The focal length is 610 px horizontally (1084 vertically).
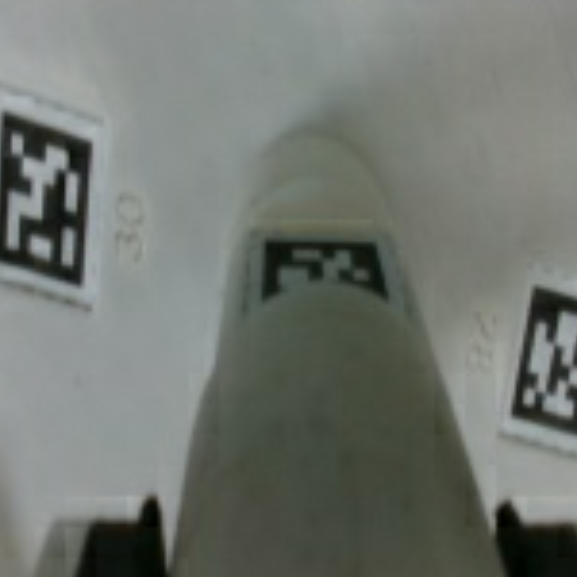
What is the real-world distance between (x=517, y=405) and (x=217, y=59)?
0.086 m

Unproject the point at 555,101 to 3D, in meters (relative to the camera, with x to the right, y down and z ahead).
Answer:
(0.060, -0.024, 0.137)

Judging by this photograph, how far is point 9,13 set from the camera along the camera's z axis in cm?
13.3

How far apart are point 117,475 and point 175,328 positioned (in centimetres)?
2.7

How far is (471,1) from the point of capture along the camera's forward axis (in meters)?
0.133

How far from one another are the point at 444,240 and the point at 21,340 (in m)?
0.102

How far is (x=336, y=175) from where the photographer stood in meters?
0.128

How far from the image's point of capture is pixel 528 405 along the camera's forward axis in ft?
0.492

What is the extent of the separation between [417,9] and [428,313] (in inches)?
1.60

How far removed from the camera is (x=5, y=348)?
5.80 inches

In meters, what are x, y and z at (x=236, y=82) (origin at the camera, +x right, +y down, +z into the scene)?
(-0.012, -0.026, 0.136)

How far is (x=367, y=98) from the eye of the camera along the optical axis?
13.7cm

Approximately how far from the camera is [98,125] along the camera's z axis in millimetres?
138

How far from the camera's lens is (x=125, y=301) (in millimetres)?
146

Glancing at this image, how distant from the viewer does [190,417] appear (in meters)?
0.152

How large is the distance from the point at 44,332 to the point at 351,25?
3.29 inches

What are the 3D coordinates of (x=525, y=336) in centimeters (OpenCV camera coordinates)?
(5.7, 0.6, 14.7)

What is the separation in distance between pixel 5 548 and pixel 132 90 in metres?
0.074
